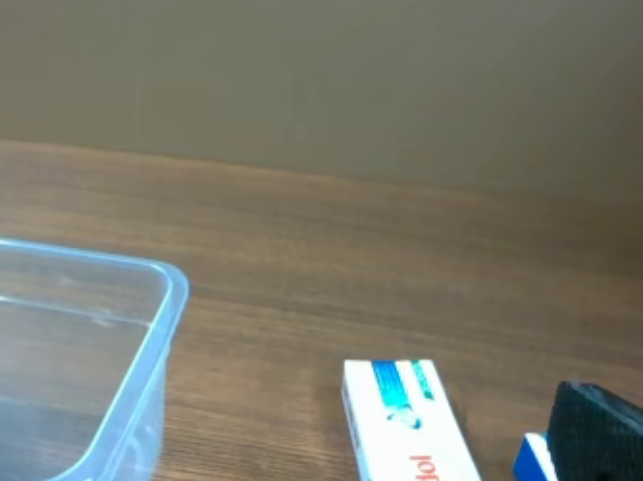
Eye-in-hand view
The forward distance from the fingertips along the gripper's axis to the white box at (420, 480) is 13.1 centimetres.
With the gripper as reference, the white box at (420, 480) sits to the right.
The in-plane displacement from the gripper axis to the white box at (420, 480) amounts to 6.9 centimetres right and 17.2 centimetres down.
